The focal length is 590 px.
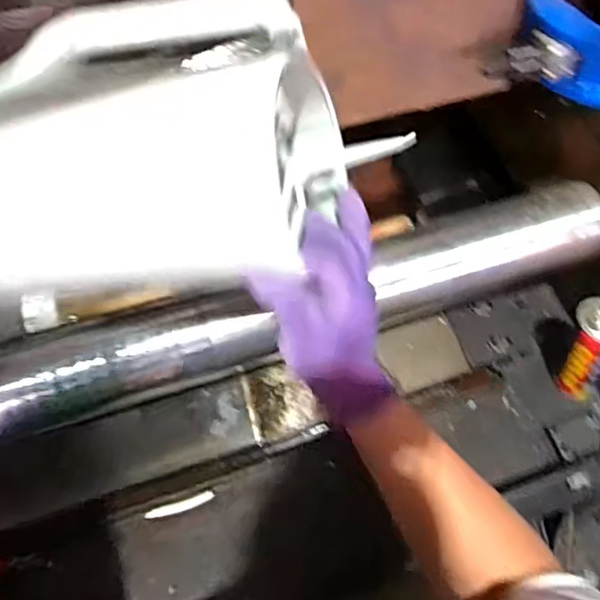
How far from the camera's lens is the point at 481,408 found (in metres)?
0.880

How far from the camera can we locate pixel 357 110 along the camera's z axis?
2.291 feet

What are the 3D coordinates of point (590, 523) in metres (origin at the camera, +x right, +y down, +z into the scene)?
(0.471, 0.355, 0.888)

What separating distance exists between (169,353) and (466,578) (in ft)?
1.389

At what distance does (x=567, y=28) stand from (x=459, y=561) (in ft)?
1.759

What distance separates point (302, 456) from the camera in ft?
2.857

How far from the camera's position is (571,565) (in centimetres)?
90.9

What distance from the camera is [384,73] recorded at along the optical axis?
0.666 m

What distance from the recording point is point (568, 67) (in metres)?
0.587

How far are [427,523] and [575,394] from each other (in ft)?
1.633

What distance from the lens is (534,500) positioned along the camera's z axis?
738mm

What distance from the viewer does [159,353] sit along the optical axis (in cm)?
72.0

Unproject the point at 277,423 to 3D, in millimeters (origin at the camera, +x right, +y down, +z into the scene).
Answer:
(-18, 175, 885)

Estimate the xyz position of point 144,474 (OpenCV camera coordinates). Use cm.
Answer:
(-20.7, 24.7, 92.7)

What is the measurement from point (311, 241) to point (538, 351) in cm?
61.8

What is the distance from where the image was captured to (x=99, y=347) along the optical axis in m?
0.725
